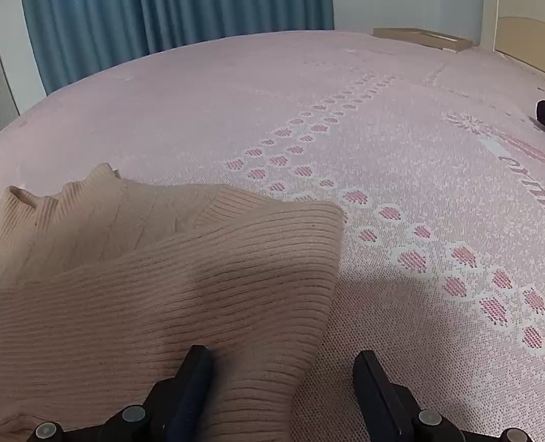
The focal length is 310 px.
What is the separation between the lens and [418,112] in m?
0.32

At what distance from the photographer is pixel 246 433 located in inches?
3.21

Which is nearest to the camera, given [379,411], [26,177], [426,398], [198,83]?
[379,411]

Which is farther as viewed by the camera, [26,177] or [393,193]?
[26,177]

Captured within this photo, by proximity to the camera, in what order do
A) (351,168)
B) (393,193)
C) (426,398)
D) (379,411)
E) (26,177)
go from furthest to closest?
(26,177) → (351,168) → (393,193) → (426,398) → (379,411)

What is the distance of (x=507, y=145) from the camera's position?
0.26m

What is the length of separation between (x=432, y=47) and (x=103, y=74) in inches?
46.80

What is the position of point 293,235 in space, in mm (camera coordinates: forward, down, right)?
(137, 6, 9)

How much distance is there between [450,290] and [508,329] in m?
0.04

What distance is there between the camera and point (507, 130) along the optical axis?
298mm

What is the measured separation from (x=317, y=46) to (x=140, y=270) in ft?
2.57

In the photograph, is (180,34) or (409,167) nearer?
(409,167)

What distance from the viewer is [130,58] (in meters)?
1.63

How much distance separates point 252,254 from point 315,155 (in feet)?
0.44

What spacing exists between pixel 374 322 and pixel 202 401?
0.257ft

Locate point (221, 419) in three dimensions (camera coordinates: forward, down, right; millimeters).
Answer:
(84, 62, -17)

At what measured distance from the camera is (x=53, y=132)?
18.05 inches

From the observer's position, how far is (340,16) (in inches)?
63.60

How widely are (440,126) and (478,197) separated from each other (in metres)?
0.13

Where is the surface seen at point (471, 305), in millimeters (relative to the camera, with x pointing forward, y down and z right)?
(125, 37, 96)

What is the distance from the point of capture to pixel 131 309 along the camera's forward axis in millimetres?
129

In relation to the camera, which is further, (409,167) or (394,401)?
(409,167)

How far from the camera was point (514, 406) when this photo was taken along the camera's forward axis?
0.269 feet
